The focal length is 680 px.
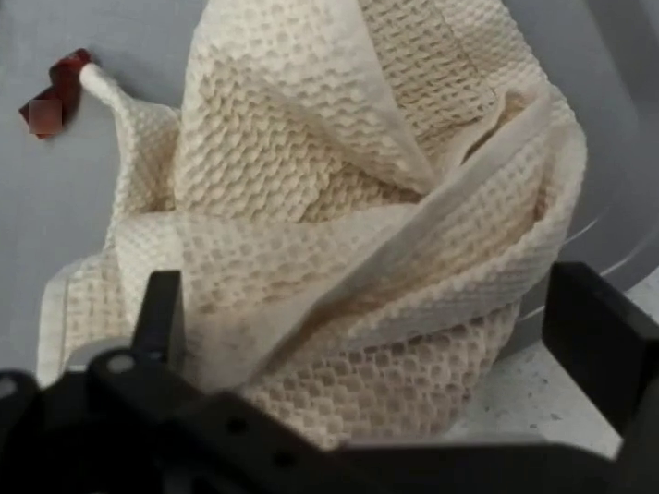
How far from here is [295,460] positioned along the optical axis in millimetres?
87

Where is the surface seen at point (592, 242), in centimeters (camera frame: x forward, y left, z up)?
(25.7, -9.2, 0.2)

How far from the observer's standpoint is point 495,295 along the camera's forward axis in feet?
0.575

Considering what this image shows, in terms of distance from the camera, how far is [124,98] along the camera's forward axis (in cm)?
19.3

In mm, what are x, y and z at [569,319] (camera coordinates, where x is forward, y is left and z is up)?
(159, -52, -16)

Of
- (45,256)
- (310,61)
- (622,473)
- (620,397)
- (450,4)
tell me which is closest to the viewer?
(622,473)

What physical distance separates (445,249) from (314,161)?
44 mm

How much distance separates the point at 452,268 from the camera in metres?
0.174

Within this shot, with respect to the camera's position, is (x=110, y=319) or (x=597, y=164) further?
(x=597, y=164)

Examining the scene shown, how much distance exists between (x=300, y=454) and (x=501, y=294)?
0.100 m

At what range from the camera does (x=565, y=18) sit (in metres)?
0.224

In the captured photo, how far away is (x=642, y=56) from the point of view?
0.753 ft

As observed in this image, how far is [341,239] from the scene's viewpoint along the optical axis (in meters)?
0.179

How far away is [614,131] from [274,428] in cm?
19.3

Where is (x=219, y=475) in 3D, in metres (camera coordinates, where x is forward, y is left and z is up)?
(0.086, 0.014, -0.029)

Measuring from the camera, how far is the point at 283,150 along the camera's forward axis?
0.187m

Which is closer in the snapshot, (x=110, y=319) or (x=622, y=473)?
(x=622, y=473)

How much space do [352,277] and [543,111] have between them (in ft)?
0.228

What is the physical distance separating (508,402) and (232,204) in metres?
0.158

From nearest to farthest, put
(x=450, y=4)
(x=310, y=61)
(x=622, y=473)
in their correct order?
(x=622, y=473), (x=310, y=61), (x=450, y=4)

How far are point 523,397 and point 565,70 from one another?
0.424 ft

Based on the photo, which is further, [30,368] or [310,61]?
[30,368]

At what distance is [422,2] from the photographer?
19.9 centimetres
